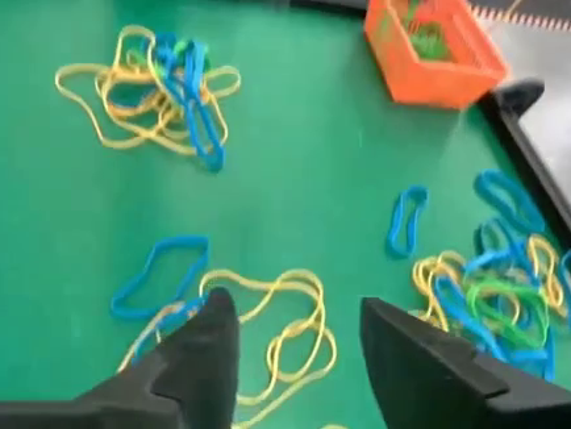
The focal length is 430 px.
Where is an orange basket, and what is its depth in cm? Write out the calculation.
Location: (446, 83)
Opposite edges: (375, 54), (499, 54)
Apparent size = 499 − 375 = 124 px
Actual size ≈ 12.3 cm
Depth = focal length × actual size / apparent size = 430 × 12.3 / 124 = 42.7 cm
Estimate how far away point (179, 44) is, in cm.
37.9
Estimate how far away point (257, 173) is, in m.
0.342
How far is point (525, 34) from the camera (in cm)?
272.2
